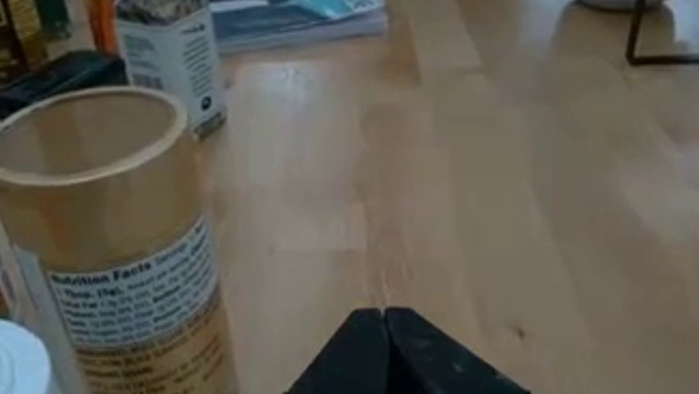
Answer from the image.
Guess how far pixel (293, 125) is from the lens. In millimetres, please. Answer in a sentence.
Pixel (293, 125) is at a depth of 434 mm.
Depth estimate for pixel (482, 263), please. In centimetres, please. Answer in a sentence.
The distance from the camera to pixel (482, 263) is 31.6 cm.
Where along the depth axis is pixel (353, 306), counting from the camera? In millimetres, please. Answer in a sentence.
The distance from the camera to pixel (353, 306) is 295 mm.
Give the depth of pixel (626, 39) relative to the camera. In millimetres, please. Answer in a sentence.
Pixel (626, 39) sits 526 mm from the camera.
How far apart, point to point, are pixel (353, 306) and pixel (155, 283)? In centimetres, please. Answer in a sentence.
distance from pixel (353, 306) to pixel (155, 283) is roughly 11.7 cm
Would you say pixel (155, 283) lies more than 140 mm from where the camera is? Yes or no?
Yes
